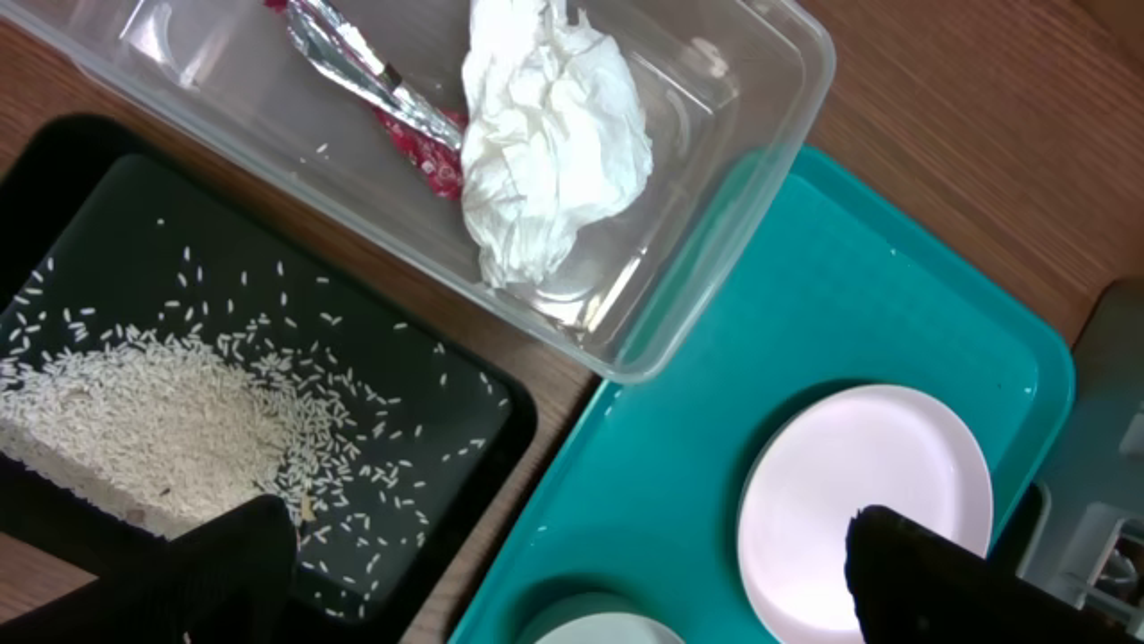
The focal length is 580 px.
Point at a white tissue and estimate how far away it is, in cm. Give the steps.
Position in the image: (558, 144)
Opposite edges: (465, 144), (649, 144)
Apparent size = 649 − 465 = 184 px
True size ≈ 9.9 cm
Distance from the camera = focal length × true size / apparent size = 580 × 9.9 / 184 = 31.2 cm
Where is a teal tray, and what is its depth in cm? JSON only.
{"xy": [848, 306], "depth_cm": 38.5}
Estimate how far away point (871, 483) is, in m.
0.39
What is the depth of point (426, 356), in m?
0.33
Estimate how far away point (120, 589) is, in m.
0.06
